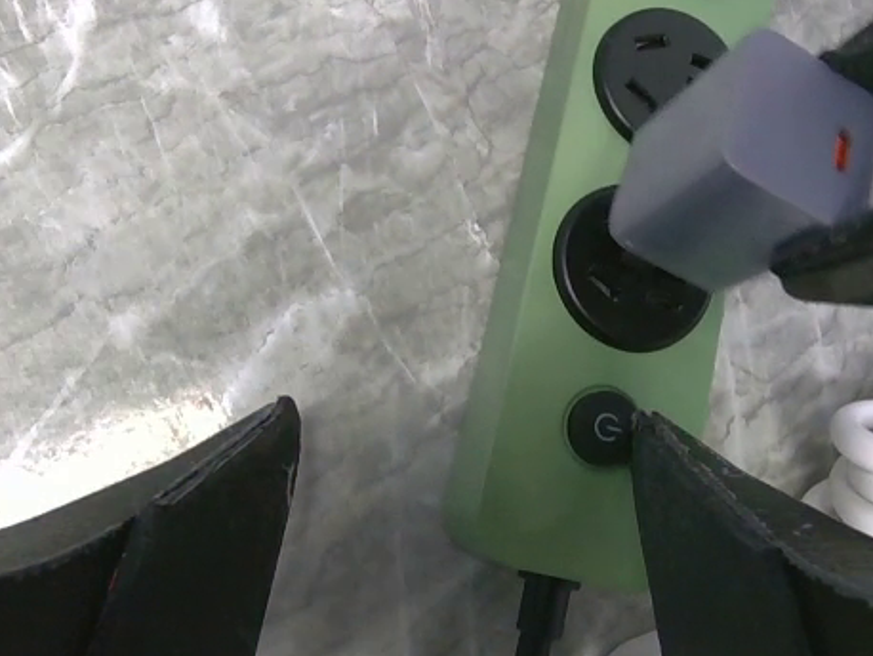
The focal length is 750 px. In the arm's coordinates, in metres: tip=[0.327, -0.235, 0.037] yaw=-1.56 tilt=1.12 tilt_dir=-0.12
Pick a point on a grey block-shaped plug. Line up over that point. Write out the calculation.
Grey block-shaped plug: pixel (759, 155)
Where the gripper would land: (440, 435)
Offset right in the image ≈ 0.031 m
Offset up in the image ≈ 0.036 m
Image right, in the arm's axes = (cos(yaw), sin(yaw)) = (cos(-1.56), sin(-1.56)) = (0.011, -1.000)
Image up, in the arm's axes = (-sin(yaw), cos(yaw)) = (1.000, 0.011)
Move = offset right * image right + offset up * image up = 0.031 * (0.011, -1.000) + 0.036 * (1.000, 0.011) = (0.036, -0.031) m
Target = tip + move = (0.327, -0.235) + (0.036, -0.031) = (0.363, -0.266) m
Length of the move = sqrt(0.036^2 + (-0.031)^2) = 0.048 m
Lined up already (within 0.02 m)? 0.048 >= 0.02, so no
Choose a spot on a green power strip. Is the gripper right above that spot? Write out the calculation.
Green power strip: pixel (527, 504)
Where the gripper would land: (440, 435)
Offset right in the image ≈ 0.013 m
Offset up in the image ≈ -0.015 m
Image right, in the arm's axes = (cos(yaw), sin(yaw)) = (cos(-1.56), sin(-1.56)) = (0.011, -1.000)
Image up, in the arm's axes = (-sin(yaw), cos(yaw)) = (1.000, 0.011)
Move = offset right * image right + offset up * image up = 0.013 * (0.011, -1.000) + (-0.015) * (1.000, 0.011) = (-0.015, -0.013) m
Target = tip + move = (0.327, -0.235) + (-0.015, -0.013) = (0.312, -0.248) m
Length of the move = sqrt((-0.015)^2 + (-0.013)^2) = 0.01985 m
Lined up (within 0.02 m)? 0.01985 < 0.02, so yes
